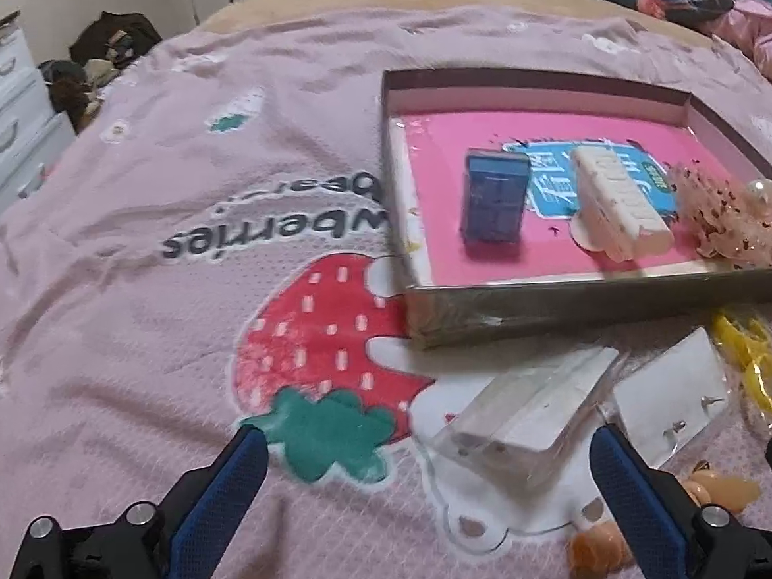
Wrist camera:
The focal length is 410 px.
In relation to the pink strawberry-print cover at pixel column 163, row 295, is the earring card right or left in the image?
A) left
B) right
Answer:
B) right
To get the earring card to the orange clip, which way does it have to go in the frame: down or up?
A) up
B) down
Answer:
B) down
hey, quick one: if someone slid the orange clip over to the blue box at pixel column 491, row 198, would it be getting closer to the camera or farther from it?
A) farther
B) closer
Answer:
A) farther
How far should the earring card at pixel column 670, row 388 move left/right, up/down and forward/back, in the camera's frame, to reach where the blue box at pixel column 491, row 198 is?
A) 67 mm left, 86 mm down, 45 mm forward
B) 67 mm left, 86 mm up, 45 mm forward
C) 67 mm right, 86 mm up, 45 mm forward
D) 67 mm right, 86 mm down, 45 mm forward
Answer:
B) 67 mm left, 86 mm up, 45 mm forward
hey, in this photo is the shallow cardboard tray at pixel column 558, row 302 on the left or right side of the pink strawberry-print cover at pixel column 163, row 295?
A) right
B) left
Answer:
A) right
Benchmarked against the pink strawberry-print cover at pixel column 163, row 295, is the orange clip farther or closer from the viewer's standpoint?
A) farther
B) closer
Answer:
B) closer
